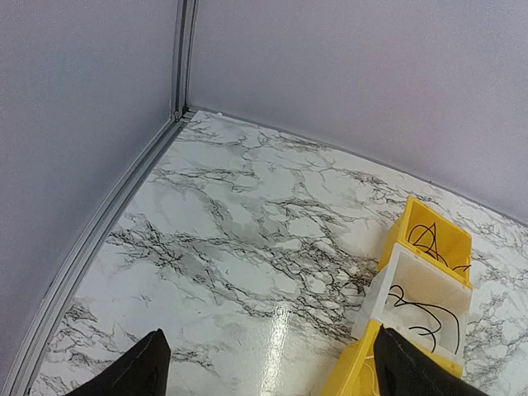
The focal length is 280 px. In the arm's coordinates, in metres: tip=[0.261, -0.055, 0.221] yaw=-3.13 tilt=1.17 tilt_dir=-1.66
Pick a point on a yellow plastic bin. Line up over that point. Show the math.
Yellow plastic bin: at (431, 237)
Going straight down, the gripper lands at: (226, 386)
Error right in the picture ≈ 0.317 m
Error up in the picture ≈ 0.210 m
Picture right, in the arm's axes = (cos(yaw), sin(yaw)) = (cos(-3.13), sin(-3.13)) = (-1.000, -0.012)
Picture up, in the arm's axes = (-sin(yaw), cos(yaw)) = (0.012, -1.000)
Move = error right * picture right + error up * picture up = 0.317 * (-1.000, -0.012) + 0.210 * (0.012, -1.000) = (-0.314, -0.214) m
Goal = tip + move = (0.261, -0.055) + (-0.314, -0.214) = (-0.053, -0.269) m
Distance to move = sqrt((-0.314)^2 + (-0.214)^2) = 0.380 m
Lined up already (within 0.02 m)? 0.380 >= 0.02, so no
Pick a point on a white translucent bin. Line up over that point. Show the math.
White translucent bin: at (424, 284)
Going straight down, the gripper lands at: (226, 386)
Error right in the picture ≈ 0.256 m
Error up in the picture ≈ 0.118 m
Picture right, in the arm's axes = (cos(yaw), sin(yaw)) = (cos(-3.13), sin(-3.13)) = (-1.000, -0.012)
Picture up, in the arm's axes = (-sin(yaw), cos(yaw)) = (0.012, -1.000)
Move = error right * picture right + error up * picture up = 0.256 * (-1.000, -0.012) + 0.118 * (0.012, -1.000) = (-0.255, -0.121) m
Goal = tip + move = (0.261, -0.055) + (-0.255, -0.121) = (0.006, -0.176) m
Distance to move = sqrt((-0.255)^2 + (-0.121)^2) = 0.282 m
Lined up already (within 0.02 m)? 0.282 >= 0.02, so no
